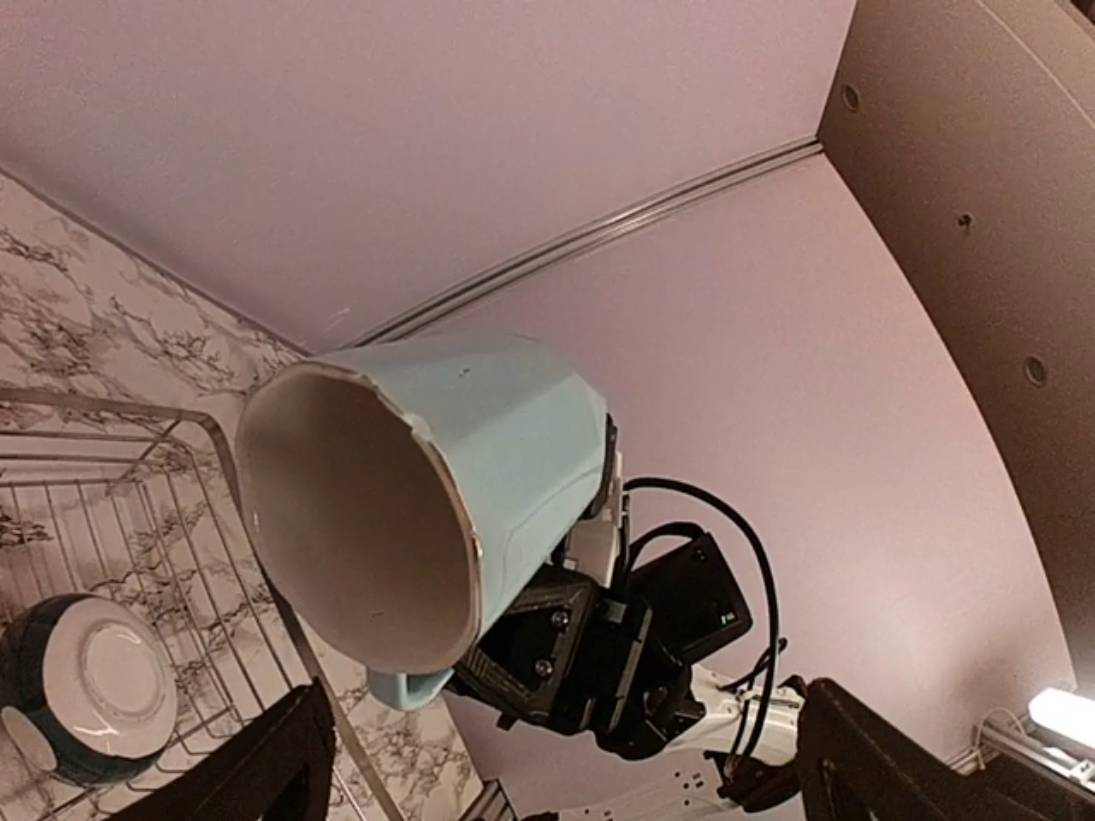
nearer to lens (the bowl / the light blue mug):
The light blue mug.
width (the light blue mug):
78 millimetres.
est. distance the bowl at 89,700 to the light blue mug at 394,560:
217 millimetres.
